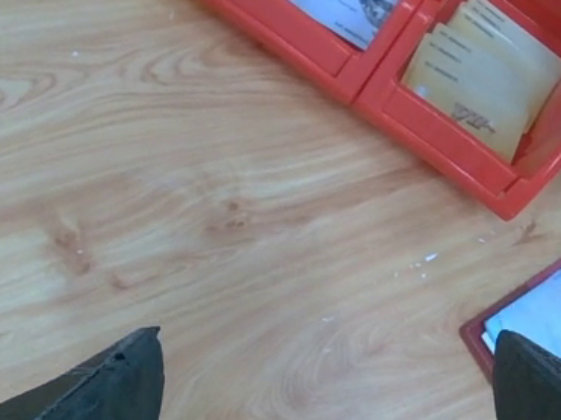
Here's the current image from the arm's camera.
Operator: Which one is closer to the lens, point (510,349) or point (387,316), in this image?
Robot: point (510,349)
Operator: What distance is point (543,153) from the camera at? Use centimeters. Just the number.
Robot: 38.5
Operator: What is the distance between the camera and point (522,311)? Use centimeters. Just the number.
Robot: 39.0
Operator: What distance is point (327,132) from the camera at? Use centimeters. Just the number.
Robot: 41.3
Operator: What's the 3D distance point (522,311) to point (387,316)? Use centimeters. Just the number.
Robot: 8.6
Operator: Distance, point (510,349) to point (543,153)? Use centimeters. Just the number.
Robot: 28.5
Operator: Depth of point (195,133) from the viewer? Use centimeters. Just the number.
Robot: 39.5
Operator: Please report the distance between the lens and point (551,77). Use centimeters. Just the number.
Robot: 45.9
